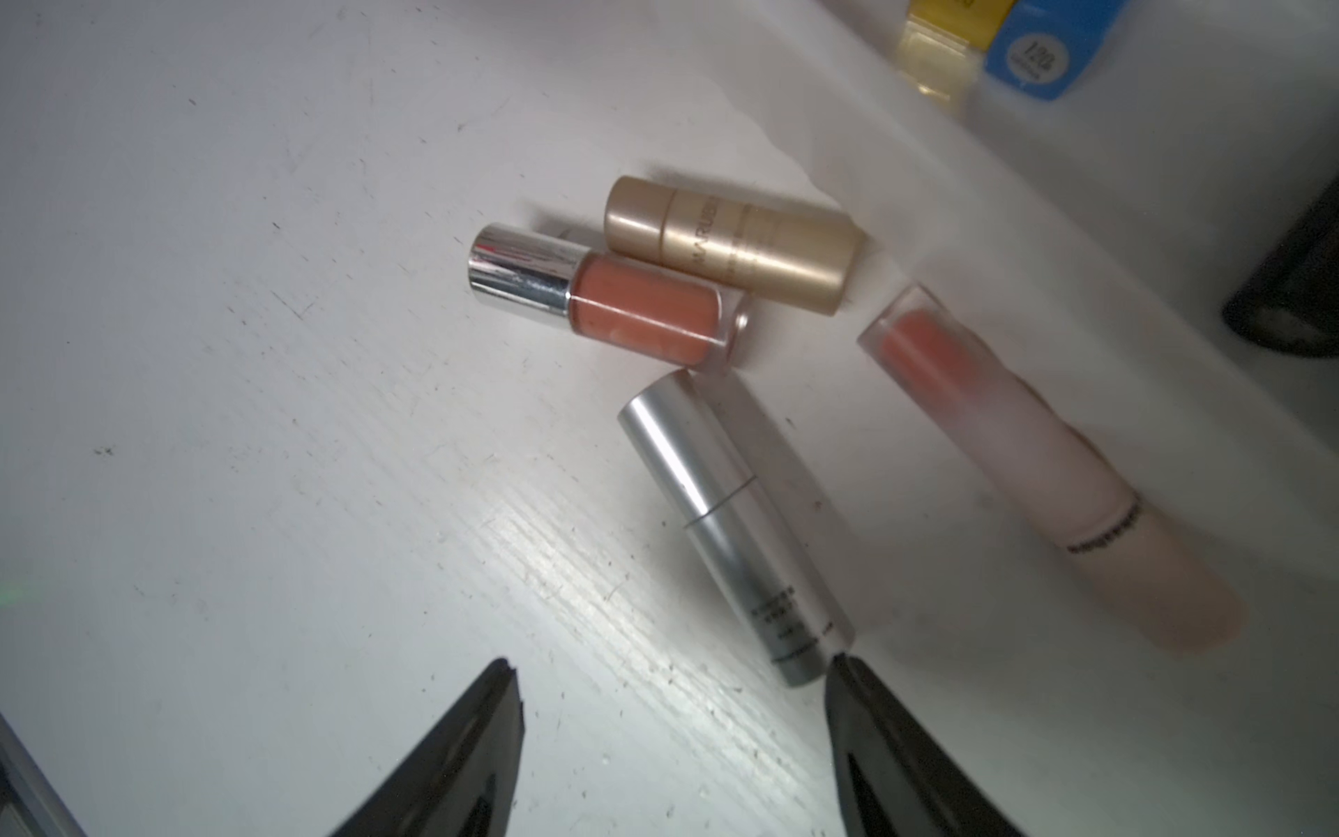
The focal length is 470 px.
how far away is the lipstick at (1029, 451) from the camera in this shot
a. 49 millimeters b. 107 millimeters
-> b
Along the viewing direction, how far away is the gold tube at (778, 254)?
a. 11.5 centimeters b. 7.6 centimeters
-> a
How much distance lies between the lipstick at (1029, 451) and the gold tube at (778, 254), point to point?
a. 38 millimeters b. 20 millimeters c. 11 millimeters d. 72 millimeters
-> d
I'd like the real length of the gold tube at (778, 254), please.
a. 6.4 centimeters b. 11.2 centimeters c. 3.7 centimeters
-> a
